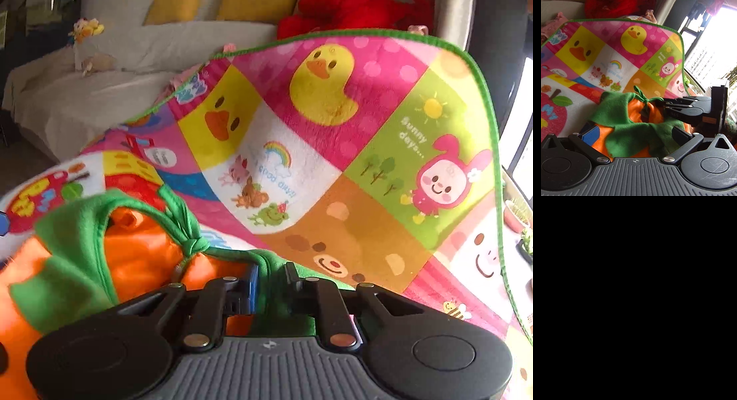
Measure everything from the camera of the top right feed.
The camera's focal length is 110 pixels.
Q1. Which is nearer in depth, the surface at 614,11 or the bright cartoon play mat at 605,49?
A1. the bright cartoon play mat at 605,49

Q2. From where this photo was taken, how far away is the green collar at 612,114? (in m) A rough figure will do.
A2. about 0.19m

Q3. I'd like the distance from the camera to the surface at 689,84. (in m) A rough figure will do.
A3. about 2.12m

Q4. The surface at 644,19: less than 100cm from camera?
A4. yes

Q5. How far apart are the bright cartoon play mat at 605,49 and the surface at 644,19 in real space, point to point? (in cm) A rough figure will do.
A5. about 41cm

